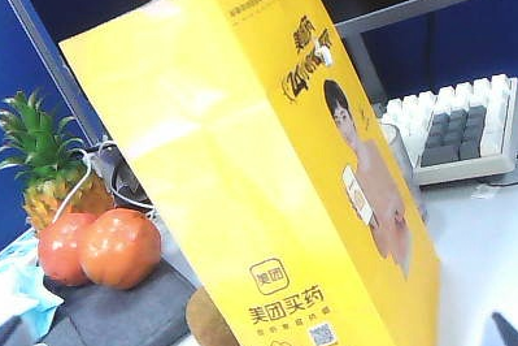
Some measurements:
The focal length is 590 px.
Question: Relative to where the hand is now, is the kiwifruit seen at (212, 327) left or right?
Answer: left

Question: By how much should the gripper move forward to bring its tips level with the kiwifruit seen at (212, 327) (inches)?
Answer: approx. 8.9 inches

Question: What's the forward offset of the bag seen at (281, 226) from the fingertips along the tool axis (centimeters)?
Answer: approx. 17.1 centimeters

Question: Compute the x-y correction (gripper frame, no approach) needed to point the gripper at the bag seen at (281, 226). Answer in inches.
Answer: left: 0.5 inches / down: 5.7 inches

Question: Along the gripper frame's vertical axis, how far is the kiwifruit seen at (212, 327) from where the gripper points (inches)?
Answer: down: 12.0 inches

